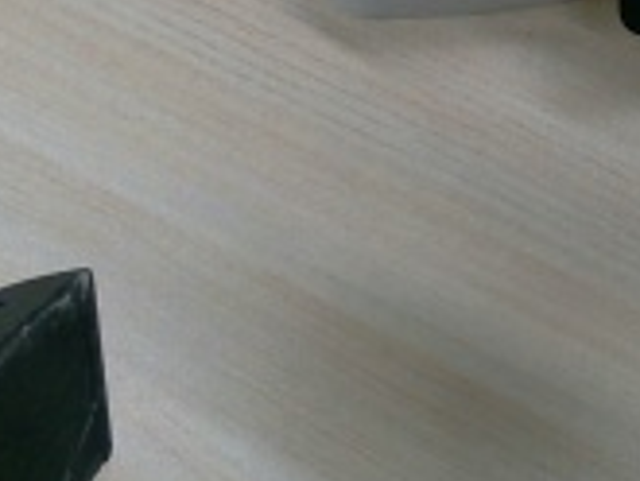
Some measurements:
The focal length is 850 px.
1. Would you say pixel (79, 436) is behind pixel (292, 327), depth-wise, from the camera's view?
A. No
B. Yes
A
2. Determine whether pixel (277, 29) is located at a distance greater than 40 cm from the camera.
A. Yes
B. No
B
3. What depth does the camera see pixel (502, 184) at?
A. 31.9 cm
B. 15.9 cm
B
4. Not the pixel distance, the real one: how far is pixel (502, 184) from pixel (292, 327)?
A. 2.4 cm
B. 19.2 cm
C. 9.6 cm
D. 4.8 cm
D
